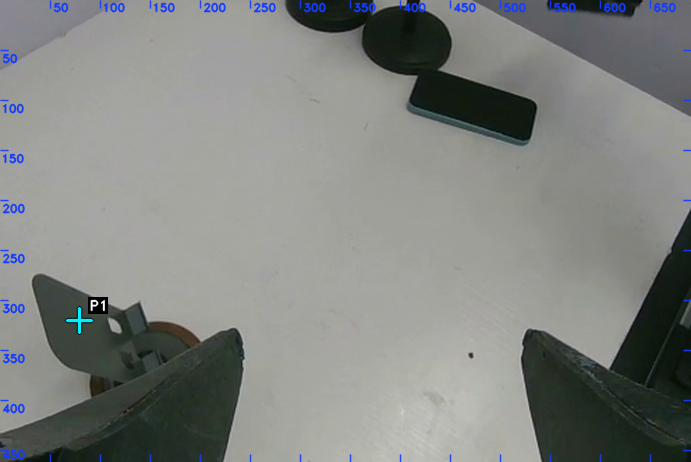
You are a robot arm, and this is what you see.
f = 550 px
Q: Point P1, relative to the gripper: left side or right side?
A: left
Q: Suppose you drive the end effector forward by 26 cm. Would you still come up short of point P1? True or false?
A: false
